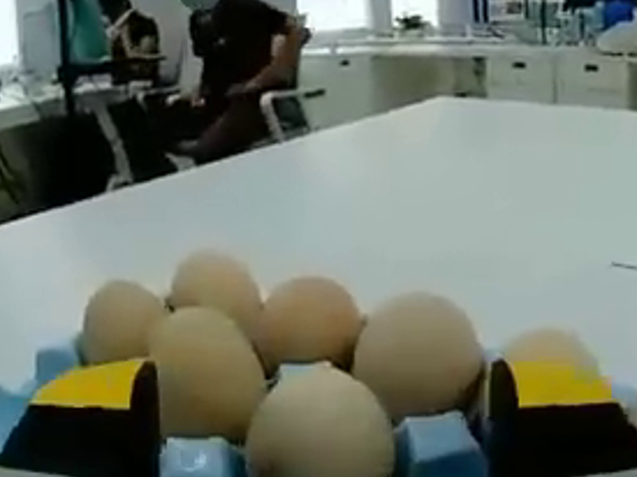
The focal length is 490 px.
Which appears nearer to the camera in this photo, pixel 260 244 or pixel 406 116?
pixel 260 244

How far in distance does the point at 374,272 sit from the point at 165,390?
0.19 m

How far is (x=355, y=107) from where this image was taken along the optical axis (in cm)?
309.5

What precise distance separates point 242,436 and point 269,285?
0.17m

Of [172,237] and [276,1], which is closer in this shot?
[172,237]

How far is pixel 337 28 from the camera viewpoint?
5.71m

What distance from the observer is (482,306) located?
26.0cm

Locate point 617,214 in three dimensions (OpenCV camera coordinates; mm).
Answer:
(241, -9, 345)

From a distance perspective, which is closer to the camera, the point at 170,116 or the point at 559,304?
the point at 559,304

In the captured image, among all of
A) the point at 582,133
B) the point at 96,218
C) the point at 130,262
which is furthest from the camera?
the point at 582,133

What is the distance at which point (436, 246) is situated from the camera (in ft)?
1.09

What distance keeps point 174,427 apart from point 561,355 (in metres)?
0.12

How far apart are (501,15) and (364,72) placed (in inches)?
137.52

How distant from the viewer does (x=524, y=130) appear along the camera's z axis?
63.8 cm

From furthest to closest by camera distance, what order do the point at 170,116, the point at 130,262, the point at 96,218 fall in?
the point at 170,116 > the point at 96,218 > the point at 130,262

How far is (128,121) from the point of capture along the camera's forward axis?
189.1 cm

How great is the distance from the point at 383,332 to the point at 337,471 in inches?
2.13

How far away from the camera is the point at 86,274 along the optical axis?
31.9cm

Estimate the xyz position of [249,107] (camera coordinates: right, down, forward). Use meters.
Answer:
(-0.246, -0.455, 1.661)

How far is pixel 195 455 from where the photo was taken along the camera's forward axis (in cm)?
12.5

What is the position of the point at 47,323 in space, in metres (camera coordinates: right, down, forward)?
(-0.160, 0.057, 0.259)

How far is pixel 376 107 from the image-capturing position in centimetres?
303.3

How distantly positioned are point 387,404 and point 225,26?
184.0 centimetres
